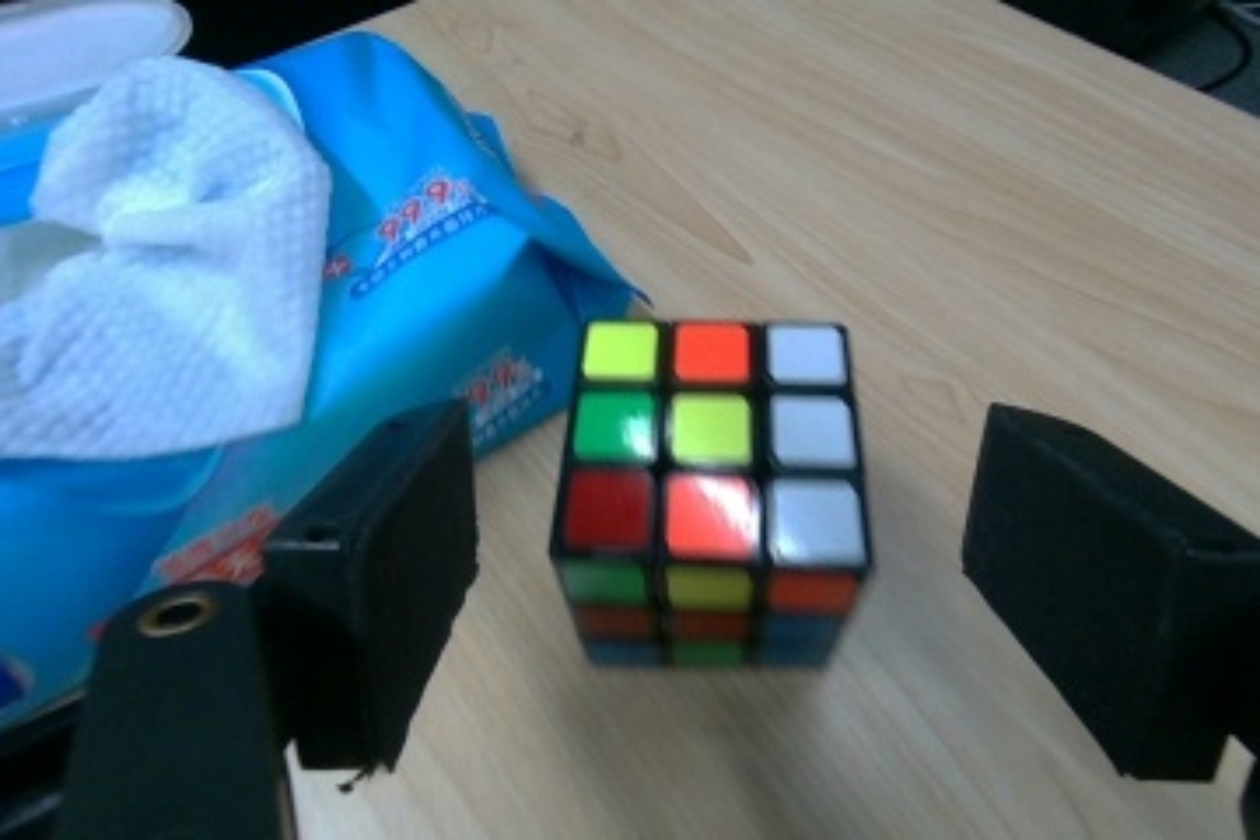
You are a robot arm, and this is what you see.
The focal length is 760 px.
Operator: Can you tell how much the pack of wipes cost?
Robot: No, I can't tell its price.
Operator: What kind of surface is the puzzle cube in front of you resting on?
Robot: A light wood-grain tabletop.
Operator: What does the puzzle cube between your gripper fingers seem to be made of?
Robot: It seems to be made of plastic.
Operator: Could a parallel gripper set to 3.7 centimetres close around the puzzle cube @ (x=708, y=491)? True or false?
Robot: false
